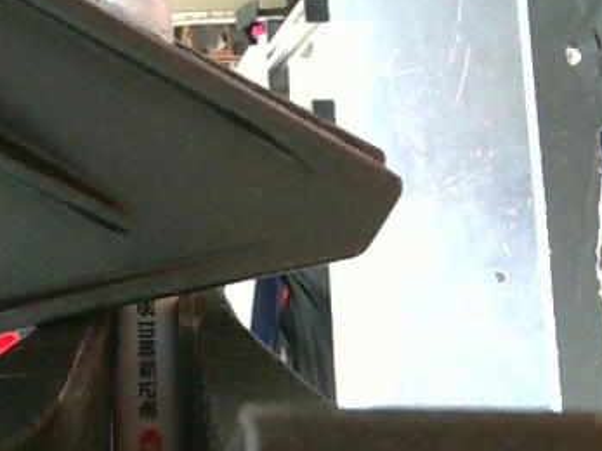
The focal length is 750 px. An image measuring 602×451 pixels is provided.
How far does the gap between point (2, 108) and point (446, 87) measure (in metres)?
0.432

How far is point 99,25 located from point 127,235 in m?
0.028

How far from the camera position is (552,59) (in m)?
0.377

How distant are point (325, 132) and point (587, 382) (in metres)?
0.312

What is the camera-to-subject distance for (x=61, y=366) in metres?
0.084

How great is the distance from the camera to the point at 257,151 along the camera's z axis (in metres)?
0.099

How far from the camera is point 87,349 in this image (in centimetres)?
9.0

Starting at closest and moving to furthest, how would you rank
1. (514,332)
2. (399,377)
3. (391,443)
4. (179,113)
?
(391,443), (179,113), (514,332), (399,377)

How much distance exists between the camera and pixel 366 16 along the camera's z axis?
2.128ft

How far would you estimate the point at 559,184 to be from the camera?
0.381 metres

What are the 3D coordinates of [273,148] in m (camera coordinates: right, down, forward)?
(-0.004, -0.010, 0.099)

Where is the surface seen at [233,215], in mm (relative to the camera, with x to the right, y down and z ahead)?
(-9, -1, 101)

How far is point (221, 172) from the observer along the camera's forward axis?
0.099 m

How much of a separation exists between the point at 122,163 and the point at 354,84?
61.0 cm

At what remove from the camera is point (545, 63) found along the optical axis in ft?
1.253

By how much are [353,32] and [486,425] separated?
2.236 feet

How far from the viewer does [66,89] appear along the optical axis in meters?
0.094

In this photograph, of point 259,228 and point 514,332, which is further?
point 514,332

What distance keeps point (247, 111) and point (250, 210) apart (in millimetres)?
13

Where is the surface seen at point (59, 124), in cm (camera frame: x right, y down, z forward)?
(-3.2, -1.3, 9.5)

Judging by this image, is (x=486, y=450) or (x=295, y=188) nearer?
(x=486, y=450)

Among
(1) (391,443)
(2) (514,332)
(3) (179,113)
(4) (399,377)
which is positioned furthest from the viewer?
(4) (399,377)

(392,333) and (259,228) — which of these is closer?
(259,228)
